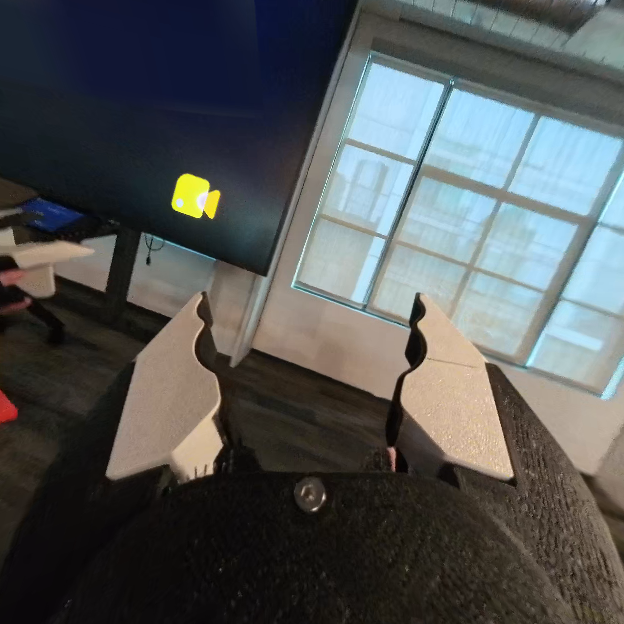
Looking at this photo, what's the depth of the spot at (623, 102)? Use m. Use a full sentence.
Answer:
In camera coordinates, the spot at (623, 102) has a depth of 2.00 meters.
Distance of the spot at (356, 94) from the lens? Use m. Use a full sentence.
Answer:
The distance between the camera and the spot at (356, 94) comes out to 2.26 meters.
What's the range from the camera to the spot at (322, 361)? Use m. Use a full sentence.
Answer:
Seen from the camera, the spot at (322, 361) lies at a depth of 2.51 meters.
